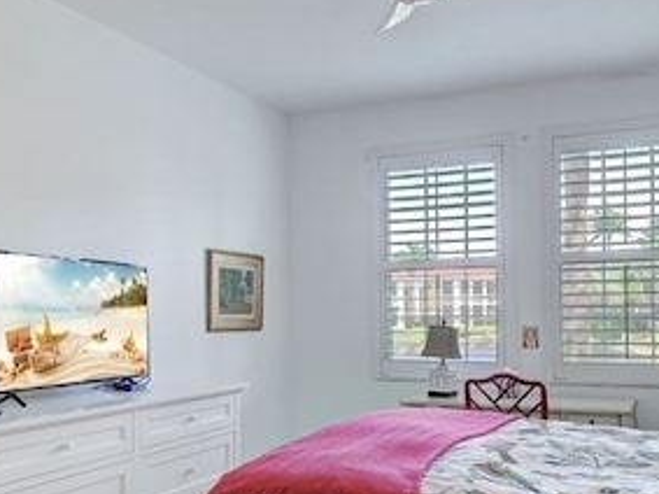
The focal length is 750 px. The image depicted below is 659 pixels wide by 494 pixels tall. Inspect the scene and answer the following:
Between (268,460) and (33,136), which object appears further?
(33,136)

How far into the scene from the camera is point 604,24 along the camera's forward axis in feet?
12.4

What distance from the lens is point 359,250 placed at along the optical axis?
5141mm

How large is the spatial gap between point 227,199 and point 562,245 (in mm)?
2081

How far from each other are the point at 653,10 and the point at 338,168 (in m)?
2.26

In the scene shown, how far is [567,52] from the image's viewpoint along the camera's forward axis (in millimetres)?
4157

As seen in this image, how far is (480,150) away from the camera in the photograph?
483 centimetres

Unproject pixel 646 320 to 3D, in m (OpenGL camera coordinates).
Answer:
(1.86, -0.44, -4.31)

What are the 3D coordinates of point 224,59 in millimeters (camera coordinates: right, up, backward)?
(-576, 1019, -4281)

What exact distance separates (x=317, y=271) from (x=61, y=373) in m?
2.47

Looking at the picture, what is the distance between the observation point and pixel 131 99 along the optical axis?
398 centimetres

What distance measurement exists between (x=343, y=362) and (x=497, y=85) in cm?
205

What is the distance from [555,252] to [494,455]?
2.51 meters

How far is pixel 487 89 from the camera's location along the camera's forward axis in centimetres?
481

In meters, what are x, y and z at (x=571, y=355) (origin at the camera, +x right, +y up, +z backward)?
(1.47, -0.66, -4.45)

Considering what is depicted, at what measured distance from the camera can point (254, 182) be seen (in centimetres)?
499

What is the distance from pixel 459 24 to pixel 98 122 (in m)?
1.82

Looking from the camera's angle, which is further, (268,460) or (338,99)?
(338,99)

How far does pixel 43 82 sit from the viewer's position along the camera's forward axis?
3.44 metres

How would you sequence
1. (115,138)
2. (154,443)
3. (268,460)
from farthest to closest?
(115,138), (154,443), (268,460)

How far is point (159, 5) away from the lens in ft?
11.7

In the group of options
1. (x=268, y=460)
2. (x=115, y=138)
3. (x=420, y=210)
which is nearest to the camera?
(x=268, y=460)
